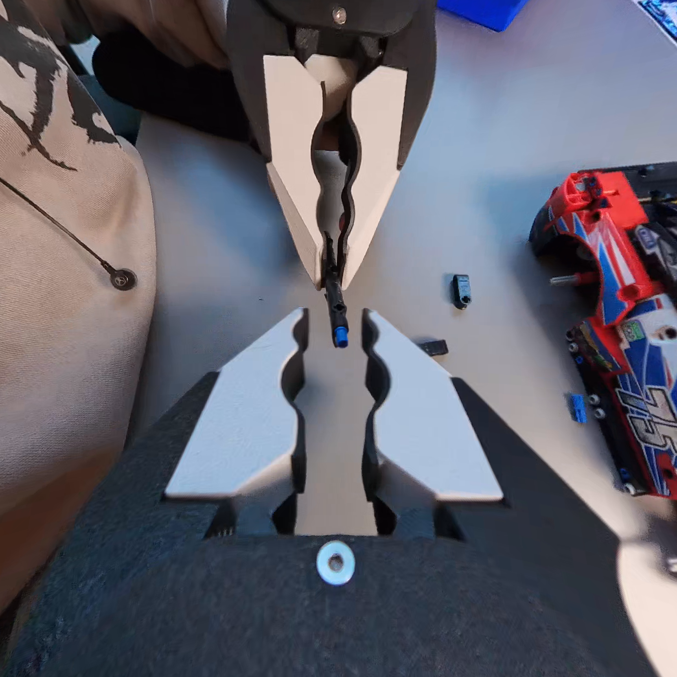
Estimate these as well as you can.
Out of pixel (47, 355) and pixel (288, 331), which one is the farther away?
Answer: pixel (47, 355)
Out of pixel (138, 72) and pixel (281, 185), which one is the farther away?
Answer: pixel (138, 72)
Checking: how far is pixel (659, 644) from pixel (138, 72)? I need it in millimetres.
Answer: 475 millimetres
Let me check the distance from pixel (281, 185) to pixel (288, 331). I need it in millimetres.
Answer: 77 millimetres
how far apart pixel (631, 569) and pixel (47, 355)
I need it in millimetres.
Answer: 298 millimetres
